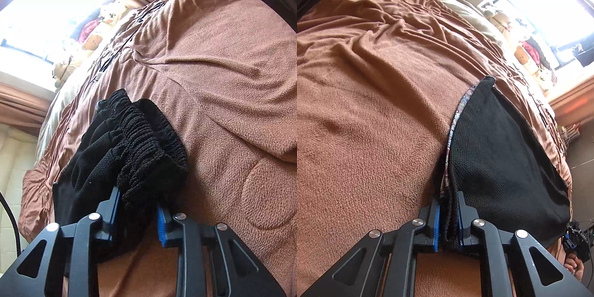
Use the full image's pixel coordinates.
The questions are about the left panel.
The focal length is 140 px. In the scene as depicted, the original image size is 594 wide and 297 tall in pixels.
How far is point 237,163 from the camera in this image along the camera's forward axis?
9.2cm

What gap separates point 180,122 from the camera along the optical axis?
14.5 centimetres

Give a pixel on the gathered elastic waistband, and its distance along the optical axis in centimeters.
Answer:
(150, 141), 11.0 centimeters

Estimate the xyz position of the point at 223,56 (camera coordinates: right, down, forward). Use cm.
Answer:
(8.9, -10.8, 12.8)

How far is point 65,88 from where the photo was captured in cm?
89.1

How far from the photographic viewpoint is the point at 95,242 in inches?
2.26

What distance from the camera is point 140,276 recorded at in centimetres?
10.5

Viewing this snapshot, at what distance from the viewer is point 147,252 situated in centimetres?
11.3

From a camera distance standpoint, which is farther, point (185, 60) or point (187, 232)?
point (185, 60)

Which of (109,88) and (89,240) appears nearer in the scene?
(89,240)

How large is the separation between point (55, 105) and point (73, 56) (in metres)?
0.601

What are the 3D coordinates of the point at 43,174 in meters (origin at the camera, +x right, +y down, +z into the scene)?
(-0.707, 0.164, 0.790)

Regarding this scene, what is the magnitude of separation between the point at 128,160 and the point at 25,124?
1854mm

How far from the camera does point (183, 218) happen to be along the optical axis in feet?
0.246

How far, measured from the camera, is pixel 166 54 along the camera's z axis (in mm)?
208

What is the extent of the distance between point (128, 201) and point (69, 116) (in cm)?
67.1

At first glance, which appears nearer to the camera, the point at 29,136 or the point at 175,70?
the point at 175,70

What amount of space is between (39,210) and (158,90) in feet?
2.840
